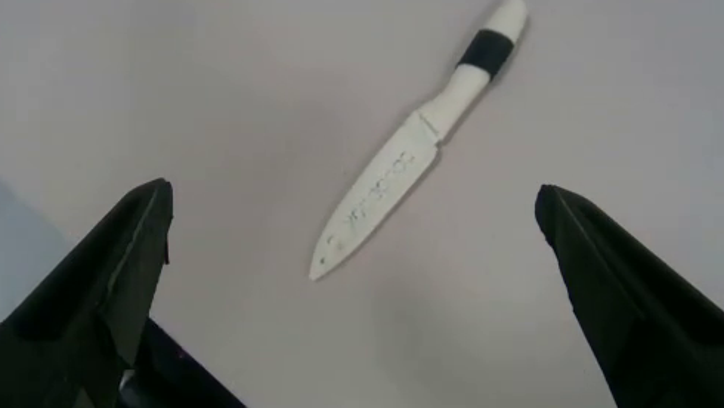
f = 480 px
The scene depth at the knife at <418, 164> is 31.0 cm.
The Euclidean distance from the knife at <418, 164> to the spot at <610, 357> measures 22.0 cm.
In the comparison between the spot at <321, 215> and the spot at <631, 287>, the closer to the camera is the spot at <631, 287>.
